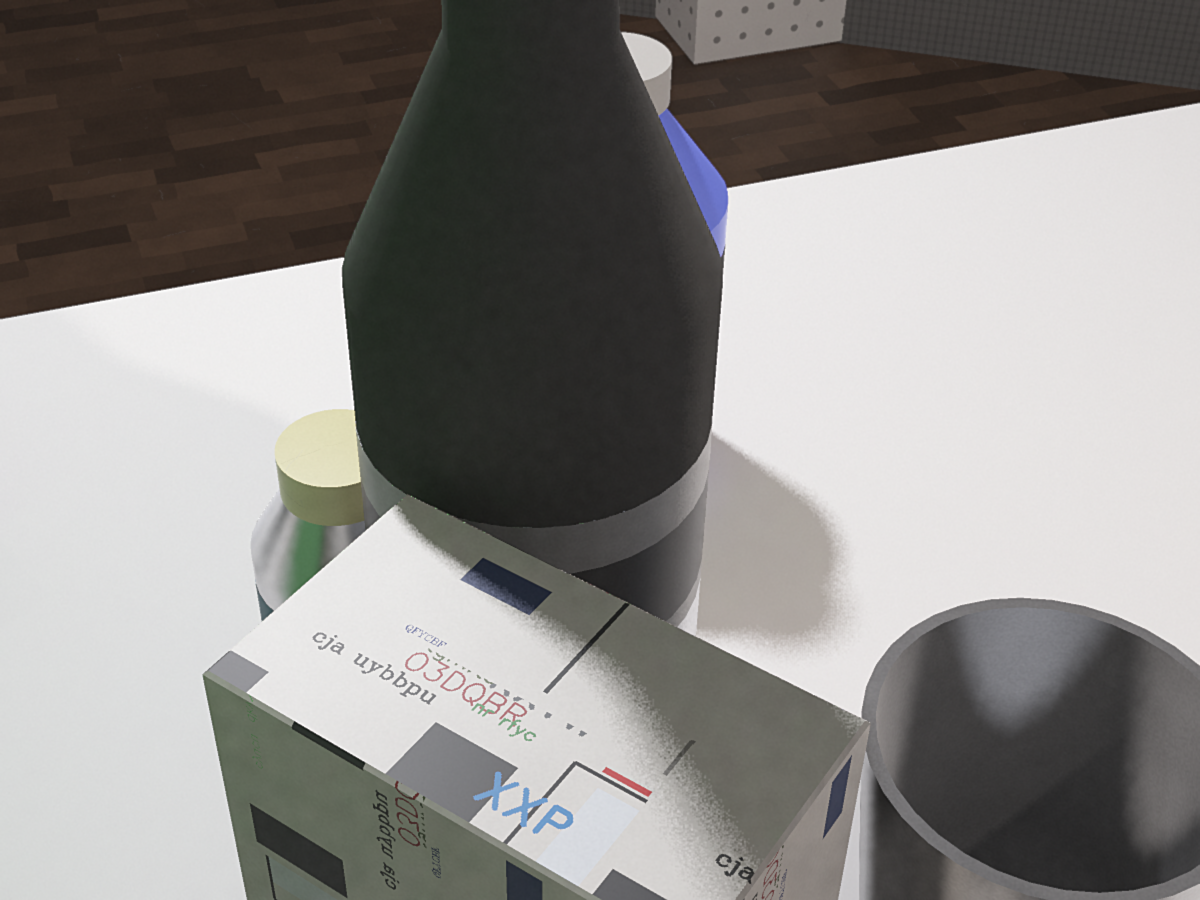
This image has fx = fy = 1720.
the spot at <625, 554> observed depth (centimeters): 35
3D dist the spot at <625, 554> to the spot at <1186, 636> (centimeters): 25
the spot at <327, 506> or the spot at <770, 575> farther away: spot at <770, 575>
